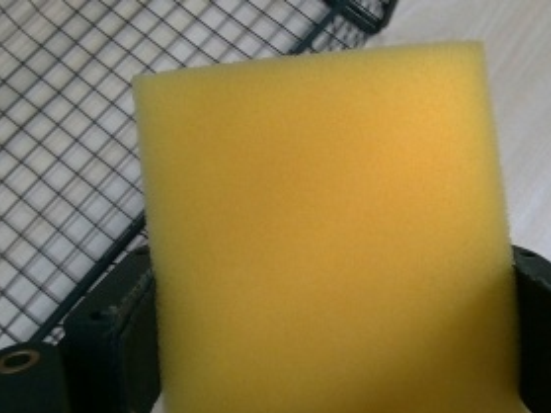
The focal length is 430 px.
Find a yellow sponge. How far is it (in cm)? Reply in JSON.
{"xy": [332, 253], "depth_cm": 7.7}
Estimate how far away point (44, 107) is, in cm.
21.8
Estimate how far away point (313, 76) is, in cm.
7.6
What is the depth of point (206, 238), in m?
0.08
